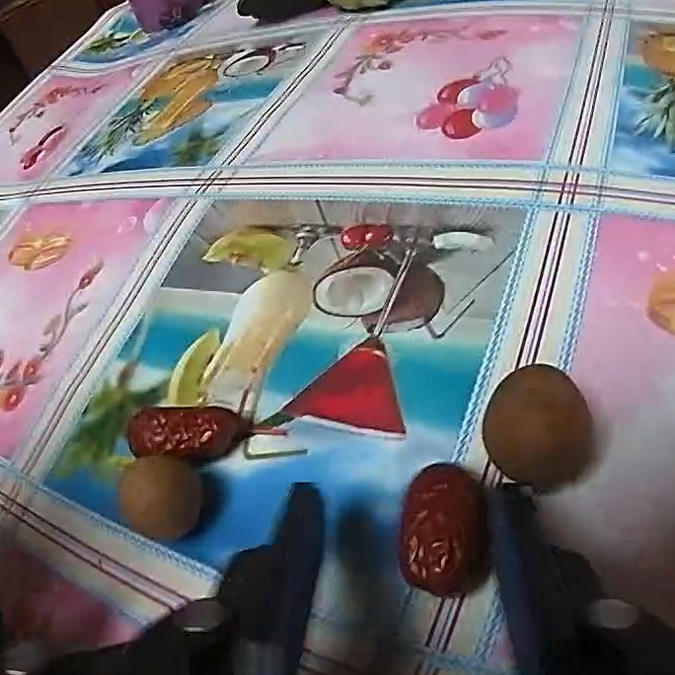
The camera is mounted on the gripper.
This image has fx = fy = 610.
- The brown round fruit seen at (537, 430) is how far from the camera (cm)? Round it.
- 11 centimetres
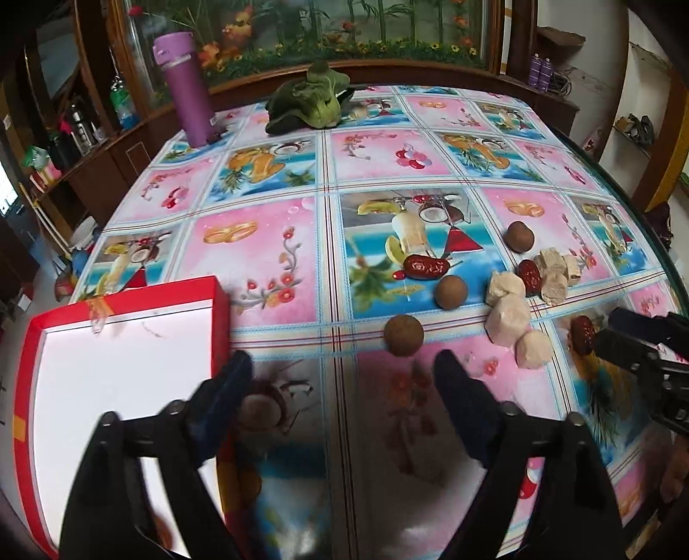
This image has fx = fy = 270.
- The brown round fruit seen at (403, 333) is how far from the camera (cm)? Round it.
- 13 centimetres
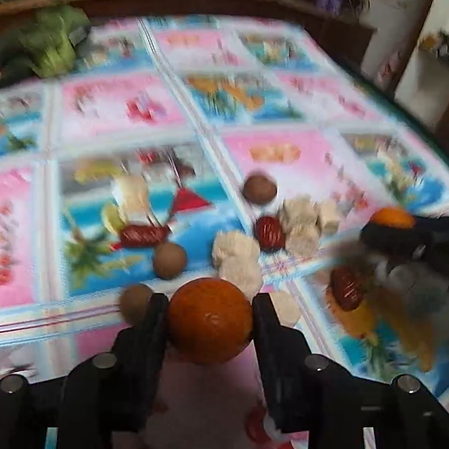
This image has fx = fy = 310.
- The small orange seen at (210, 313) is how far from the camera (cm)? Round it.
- 10 centimetres
